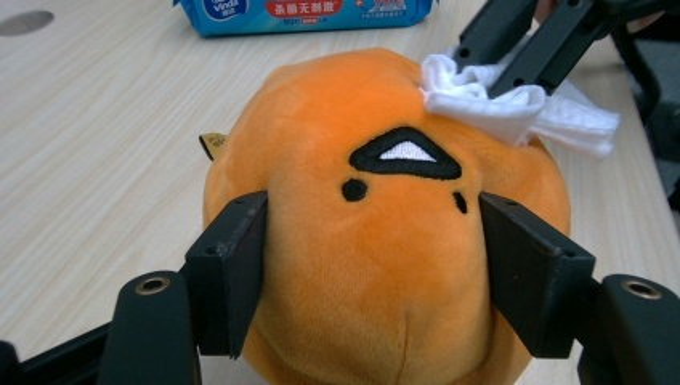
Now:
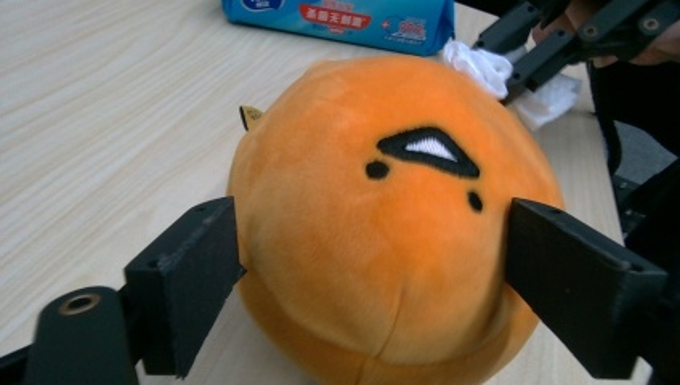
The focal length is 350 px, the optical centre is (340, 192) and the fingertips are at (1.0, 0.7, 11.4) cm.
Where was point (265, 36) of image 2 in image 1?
[239, 43]
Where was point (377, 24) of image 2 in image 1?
[351, 4]
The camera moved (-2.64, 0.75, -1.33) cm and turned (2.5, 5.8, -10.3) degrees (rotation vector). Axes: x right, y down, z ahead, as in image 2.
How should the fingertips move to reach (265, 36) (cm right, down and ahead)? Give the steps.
In image 1: (239, 43)
Lens distortion: small
Without the rotation = (239, 43) rotated by (-2.5, -5.8, 10.3) degrees = (230, 37)
Parallax in x = 230 - 265 = -35 px
Pixels from centre = 230 - 340 = -110 px
Depth = (focal length × move right - pixels from centre × move ahead) / parallax = (350 × (-2.64) - (-110) × (-1.33)) / (-35) = (-924 - 146.3) / (-35) = -1070.3 / (-35) = 30.6 cm
Right of the camera ≈ -6.6 cm
Down from the camera ≈ -13.8 cm
Offset = (right, down, depth) - fingertips = (-6.6, -13.8, 30.6) - (1.0, 0.7, 11.4) = (-7.6, -14.5, 19.2) cm
Between the fingers? no
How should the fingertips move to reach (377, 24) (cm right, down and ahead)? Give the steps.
In image 1: (351, 4)
Lens distortion: small
Without the rotation = (351, 4) rotated by (-2.5, -5.8, 10.3) degrees = (347, 25)
Parallax in x = 347 - 377 = -30 px
Pixels from centre = 347 - 340 = 7 px
Depth = (focal length × move right - pixels from centre × move ahead) / parallax = (350 × (-2.64) - 7 × (-1.33)) / (-30) = (-924 - (-9.31)) / (-30) = -914.69 / (-30) = 30.5 cm
Right of the camera ≈ 3.3 cm
Down from the camera ≈ -14.8 cm
Offset = (right, down, depth) - fingertips = (3.3, -14.8, 30.5) - (1.0, 0.7, 11.4) = (2.3, -15.5, 19.1) cm
Between the fingers? no
